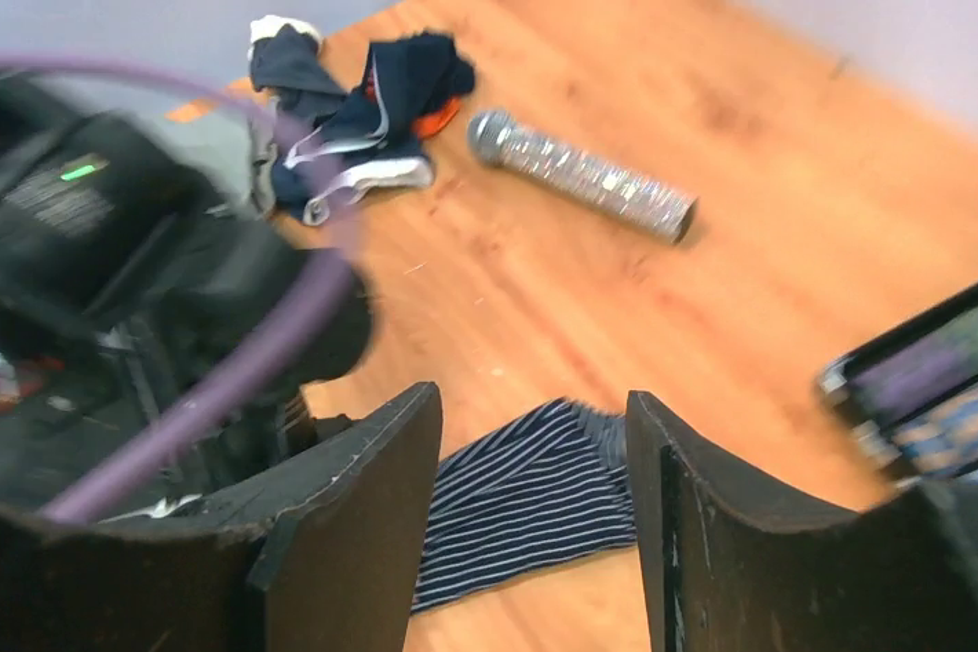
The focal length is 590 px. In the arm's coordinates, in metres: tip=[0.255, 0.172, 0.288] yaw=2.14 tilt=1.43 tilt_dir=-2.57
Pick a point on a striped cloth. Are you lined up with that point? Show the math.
Striped cloth: pixel (529, 503)
Spot straight below the gripper: (571, 580)
Gap right in the picture ≈ -0.029 m
Gap up in the picture ≈ 0.048 m
Picture right, in the arm's axes = (cos(yaw), sin(yaw)) = (cos(2.14), sin(2.14)) = (-0.539, 0.842)
Picture up, in the arm's axes = (-sin(yaw), cos(yaw)) = (-0.842, -0.539)
Move = gap right × picture right + gap up × picture up = -0.029 × (-0.539, 0.842) + 0.048 × (-0.842, -0.539) = (-0.025, -0.050) m
Goal = tip + move = (0.255, 0.172) + (-0.025, -0.050) = (0.230, 0.122) m
Length of the move = √((-0.025)² + (-0.050)²) = 0.056 m
Lined up (within 0.02 m)? 0.056 ≥ 0.02, so no
